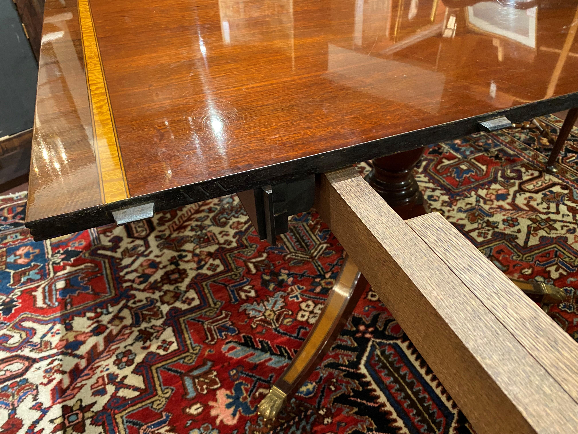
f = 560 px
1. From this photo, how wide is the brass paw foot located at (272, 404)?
About 40 millimetres
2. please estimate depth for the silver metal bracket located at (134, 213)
About 698 millimetres
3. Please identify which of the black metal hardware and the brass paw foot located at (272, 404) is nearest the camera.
The black metal hardware
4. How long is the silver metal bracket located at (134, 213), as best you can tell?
About 50 millimetres
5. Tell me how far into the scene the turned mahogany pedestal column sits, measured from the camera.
About 1209 millimetres
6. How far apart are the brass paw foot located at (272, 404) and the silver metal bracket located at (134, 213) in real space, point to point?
About 546 millimetres
